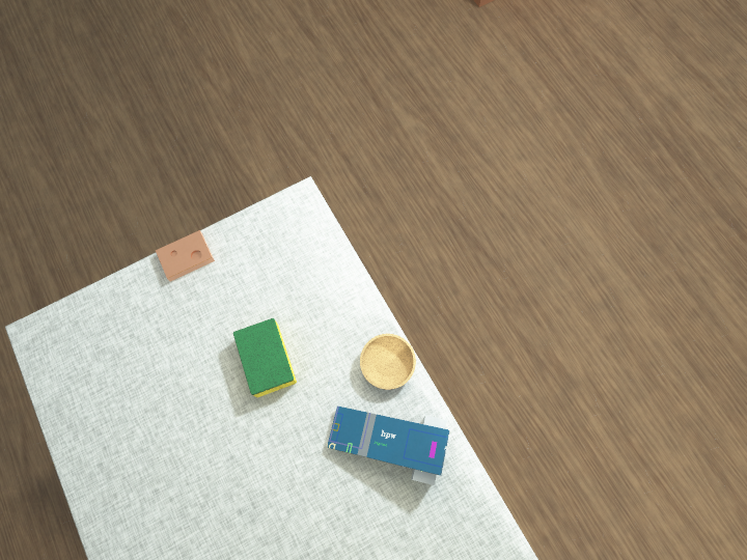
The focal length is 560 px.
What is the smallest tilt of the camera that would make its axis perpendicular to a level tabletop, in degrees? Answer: About 19 deg
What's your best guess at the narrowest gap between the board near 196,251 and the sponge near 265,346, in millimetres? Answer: About 141 mm
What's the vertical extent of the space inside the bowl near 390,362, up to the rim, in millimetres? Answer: About 21 mm
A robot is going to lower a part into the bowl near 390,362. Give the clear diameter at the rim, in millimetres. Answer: About 79 mm
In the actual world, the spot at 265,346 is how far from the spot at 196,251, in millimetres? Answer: About 216 mm
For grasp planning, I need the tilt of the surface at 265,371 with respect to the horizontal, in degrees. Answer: About 0 deg
